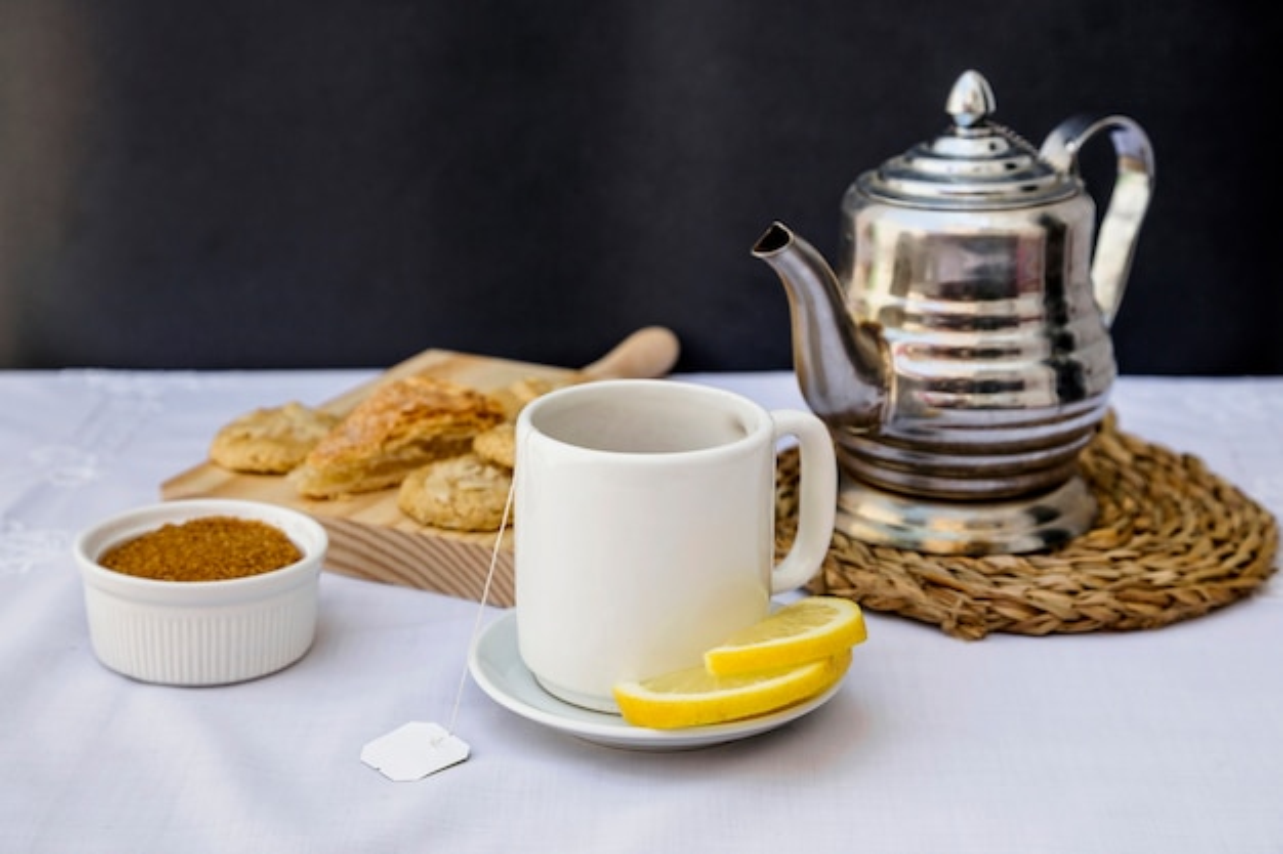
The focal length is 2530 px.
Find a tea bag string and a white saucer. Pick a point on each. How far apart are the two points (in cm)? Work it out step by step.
Tea bag string: pixel (482, 605), depth ≈ 80.8 cm
White saucer: pixel (587, 721), depth ≈ 76.9 cm
Difference across the image ≈ 4.7 cm
Depth difference = 80.8 - 76.9 = 3.9 cm
Straight-line distance = √(difference across the image² + depth difference²) = √(4.7² + 3.9²) = 6.1 cm
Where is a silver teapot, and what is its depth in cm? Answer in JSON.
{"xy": [966, 330], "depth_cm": 90.0}
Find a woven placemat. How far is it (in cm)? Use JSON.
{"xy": [1089, 574], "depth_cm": 89.7}
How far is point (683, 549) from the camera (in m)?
0.765
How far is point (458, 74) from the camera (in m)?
1.189
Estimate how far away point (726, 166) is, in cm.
120.2
